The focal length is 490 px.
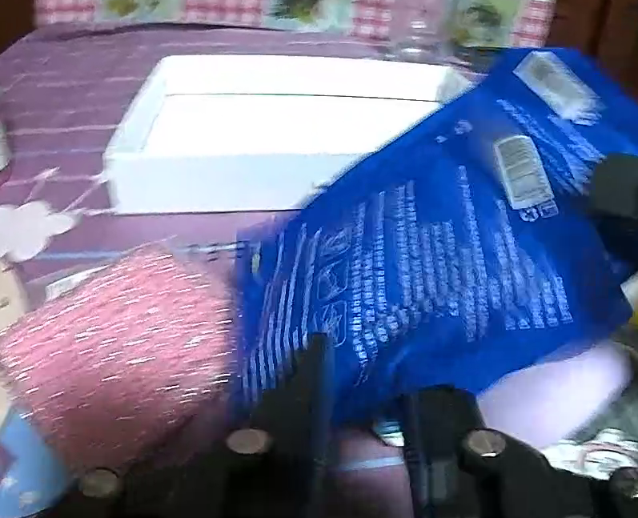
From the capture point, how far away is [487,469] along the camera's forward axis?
73 millimetres

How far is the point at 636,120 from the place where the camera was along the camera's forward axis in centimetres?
13.1

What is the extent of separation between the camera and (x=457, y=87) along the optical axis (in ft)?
1.368

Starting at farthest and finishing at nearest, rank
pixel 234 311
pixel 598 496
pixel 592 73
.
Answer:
1. pixel 234 311
2. pixel 592 73
3. pixel 598 496

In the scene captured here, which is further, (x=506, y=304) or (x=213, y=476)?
(x=506, y=304)

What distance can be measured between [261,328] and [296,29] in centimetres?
59.2

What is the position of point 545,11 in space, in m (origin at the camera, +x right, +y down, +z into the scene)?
(0.340, -0.373, 0.618)

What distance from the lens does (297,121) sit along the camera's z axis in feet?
1.285

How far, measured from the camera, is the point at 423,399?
0.313 ft

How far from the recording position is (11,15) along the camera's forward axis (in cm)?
59.3

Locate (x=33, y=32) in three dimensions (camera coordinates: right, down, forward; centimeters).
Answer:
(-45.3, -33.6, 60.7)

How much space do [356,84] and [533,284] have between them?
1.164ft

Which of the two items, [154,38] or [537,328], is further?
[154,38]

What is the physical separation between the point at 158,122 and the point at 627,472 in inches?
15.32

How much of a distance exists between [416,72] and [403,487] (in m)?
0.383

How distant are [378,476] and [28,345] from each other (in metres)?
0.141

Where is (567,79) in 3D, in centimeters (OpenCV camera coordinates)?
(8.9, -6.4, 15.2)

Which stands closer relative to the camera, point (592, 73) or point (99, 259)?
point (592, 73)

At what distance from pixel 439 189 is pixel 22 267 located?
0.218m

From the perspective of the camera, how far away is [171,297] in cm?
20.2

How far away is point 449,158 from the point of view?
165 millimetres

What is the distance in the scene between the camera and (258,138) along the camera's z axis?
0.363 metres

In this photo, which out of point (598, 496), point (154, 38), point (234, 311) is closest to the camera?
point (598, 496)
